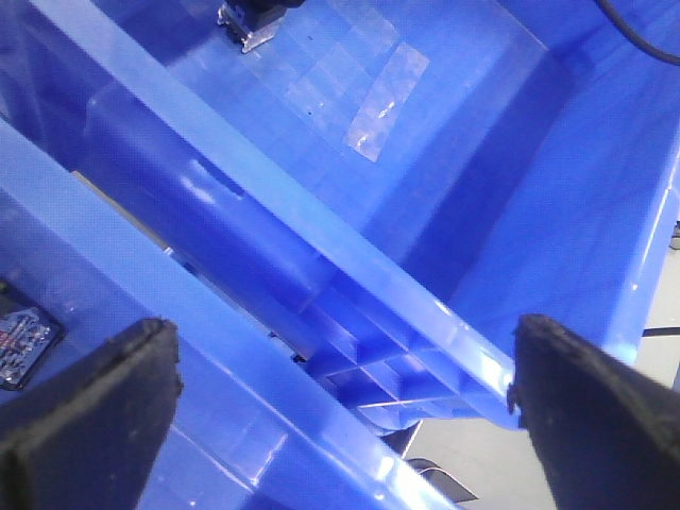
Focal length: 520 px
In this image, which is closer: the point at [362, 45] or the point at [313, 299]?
the point at [313, 299]
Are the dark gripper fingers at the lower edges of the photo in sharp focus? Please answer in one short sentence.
No, the dark gripper fingers appear blurred.
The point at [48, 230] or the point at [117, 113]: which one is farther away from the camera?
the point at [117, 113]
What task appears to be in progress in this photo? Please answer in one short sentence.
The gripper appears to be positioned over blue plastic bins, possibly to pick up or place an item.
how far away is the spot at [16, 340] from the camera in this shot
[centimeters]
23.4 cm
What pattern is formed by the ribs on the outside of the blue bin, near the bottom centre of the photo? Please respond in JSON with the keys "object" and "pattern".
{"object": "blue bin", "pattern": "grid of raised ribs"}
